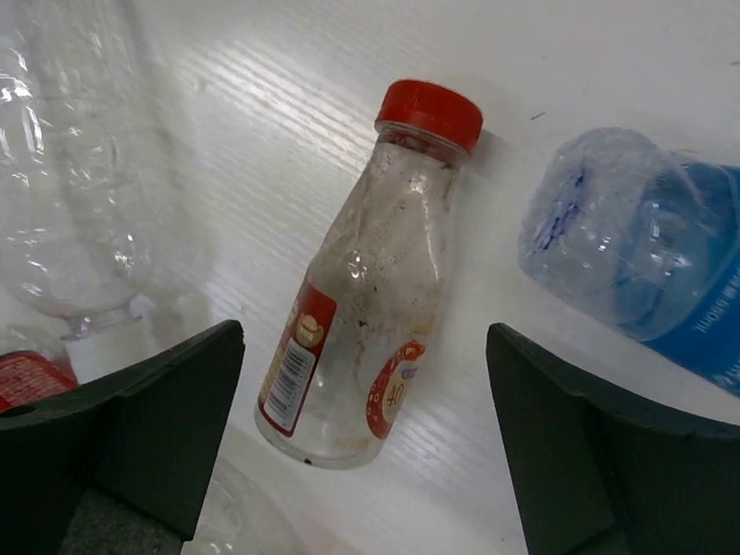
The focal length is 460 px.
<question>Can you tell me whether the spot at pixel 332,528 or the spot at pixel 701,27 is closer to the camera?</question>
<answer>the spot at pixel 701,27</answer>
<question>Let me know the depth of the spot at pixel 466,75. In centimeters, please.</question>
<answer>19.4 cm</answer>
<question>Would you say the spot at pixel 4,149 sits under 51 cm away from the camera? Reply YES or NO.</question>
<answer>YES</answer>
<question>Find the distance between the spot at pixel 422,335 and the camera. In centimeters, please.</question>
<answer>18.6 cm</answer>
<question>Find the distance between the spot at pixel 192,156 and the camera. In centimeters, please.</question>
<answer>21.7 cm</answer>
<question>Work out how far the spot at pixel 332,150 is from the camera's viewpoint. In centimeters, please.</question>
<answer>20.7 cm</answer>
